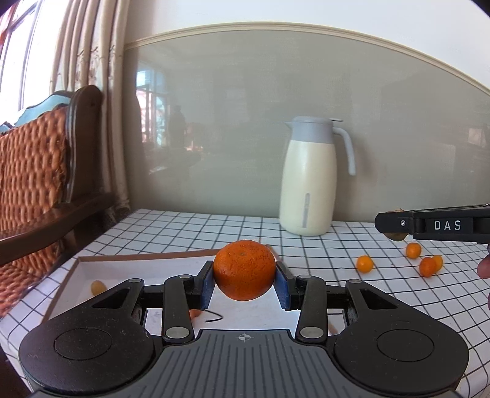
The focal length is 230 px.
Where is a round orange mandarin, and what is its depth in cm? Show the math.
Pixel: (244, 269)
Endpoints: (213, 270), (275, 270)
Span in pixels = 275 - 213 = 62 px
Actual span ≈ 3.7 cm
Depth = focal length * actual span / span in pixels = 230 * 3.7 / 62 = 13.7 cm
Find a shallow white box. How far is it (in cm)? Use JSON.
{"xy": [73, 277], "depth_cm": 27.2}
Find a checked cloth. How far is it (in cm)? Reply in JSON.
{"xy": [322, 254], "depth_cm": 44.5}
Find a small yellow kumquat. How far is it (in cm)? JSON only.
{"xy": [98, 287], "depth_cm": 27.1}
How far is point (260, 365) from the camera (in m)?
0.048
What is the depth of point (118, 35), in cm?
47.7
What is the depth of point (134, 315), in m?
0.070
